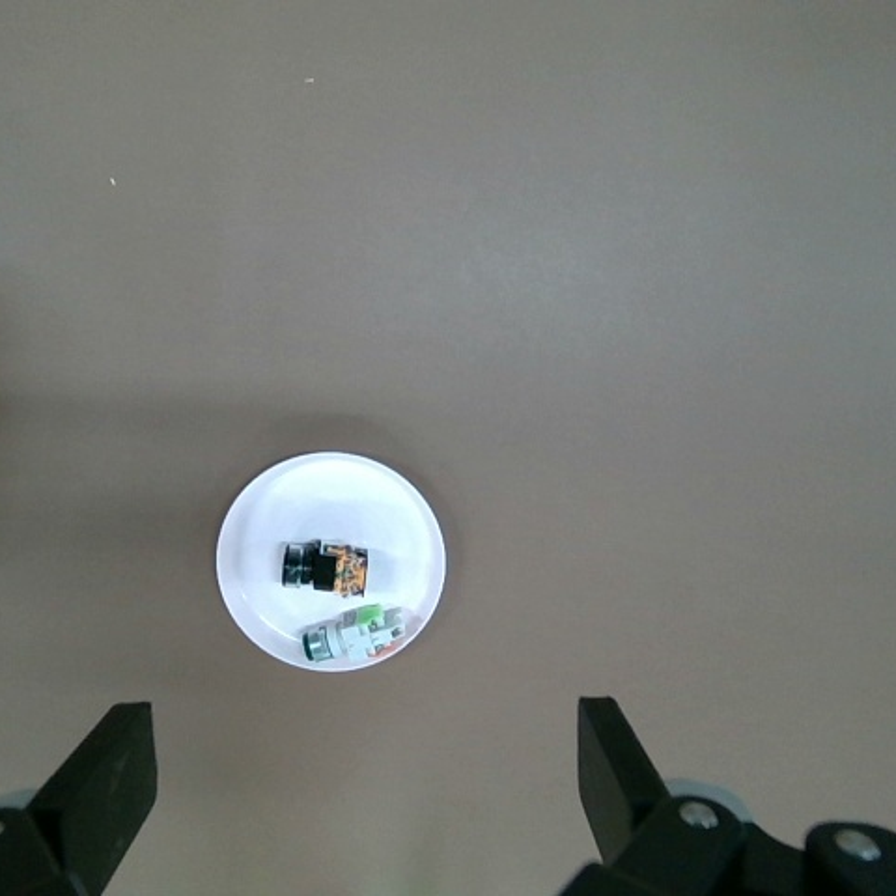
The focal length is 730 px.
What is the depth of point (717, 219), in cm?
55.9
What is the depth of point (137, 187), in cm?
54.2
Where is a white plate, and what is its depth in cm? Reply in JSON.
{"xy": [344, 499], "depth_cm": 58.8}
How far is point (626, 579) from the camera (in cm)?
60.7
